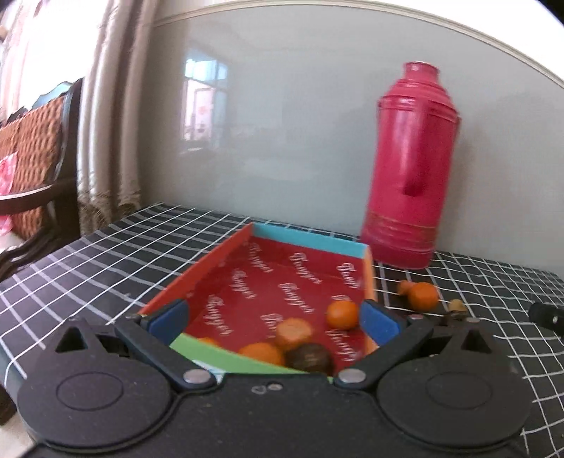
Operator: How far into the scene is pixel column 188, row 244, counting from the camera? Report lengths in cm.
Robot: 42.4 centimeters
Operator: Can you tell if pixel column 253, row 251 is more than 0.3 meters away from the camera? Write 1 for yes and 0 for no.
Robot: 1
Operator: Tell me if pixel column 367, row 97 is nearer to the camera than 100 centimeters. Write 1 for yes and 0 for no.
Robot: 1
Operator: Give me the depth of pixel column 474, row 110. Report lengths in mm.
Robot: 407 millimeters
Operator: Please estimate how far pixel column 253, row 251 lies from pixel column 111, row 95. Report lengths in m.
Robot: 0.530 meters
